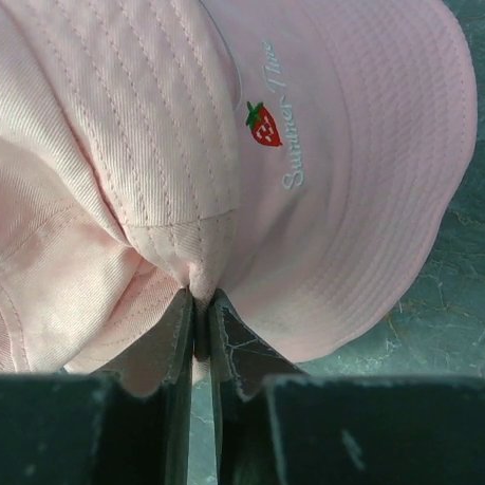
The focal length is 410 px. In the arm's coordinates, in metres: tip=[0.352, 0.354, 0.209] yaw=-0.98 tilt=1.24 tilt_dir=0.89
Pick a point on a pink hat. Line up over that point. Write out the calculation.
Pink hat: pixel (81, 161)
Where the gripper would land: (289, 314)
Gap right in the image ≈ 0.001 m
Gap up in the image ≈ 0.034 m
Image right, in the arm's axes = (cos(yaw), sin(yaw)) = (cos(-0.98), sin(-0.98)) = (0.557, -0.830)
Image up, in the arm's axes = (-sin(yaw), cos(yaw)) = (0.830, 0.557)
Move = gap right * image right + gap up * image up = 0.001 * (0.557, -0.830) + 0.034 * (0.830, 0.557) = (0.029, 0.018) m
Goal = tip + move = (0.352, 0.354) + (0.029, 0.018) = (0.381, 0.372) m
Distance to move = sqrt(0.029^2 + 0.018^2) = 0.034 m
Lined up to begin with (within 0.02 m)? 0.034 >= 0.02, so no
